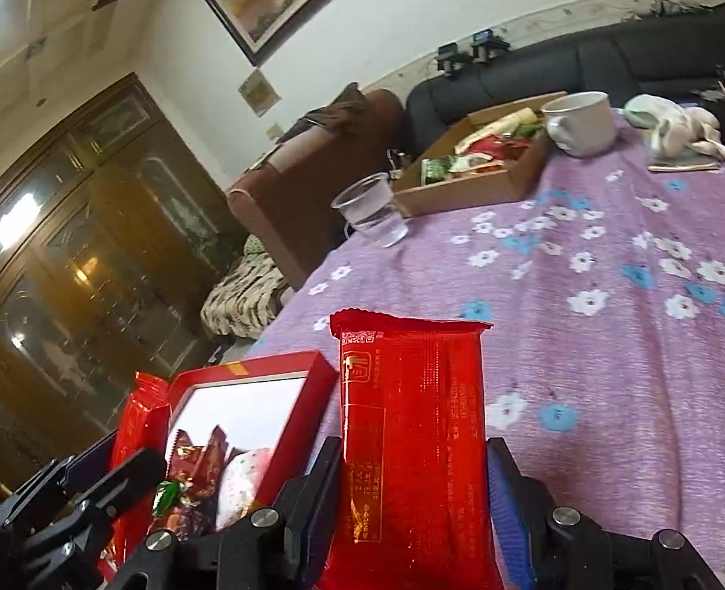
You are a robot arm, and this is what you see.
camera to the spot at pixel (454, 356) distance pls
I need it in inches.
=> 4.8
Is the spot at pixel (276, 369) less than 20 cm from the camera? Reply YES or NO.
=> NO
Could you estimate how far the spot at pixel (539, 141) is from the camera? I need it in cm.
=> 37.1
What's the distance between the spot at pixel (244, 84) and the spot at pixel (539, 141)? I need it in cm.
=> 251.6
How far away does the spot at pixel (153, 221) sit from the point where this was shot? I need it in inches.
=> 111.2
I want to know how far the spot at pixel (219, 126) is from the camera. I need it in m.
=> 2.732
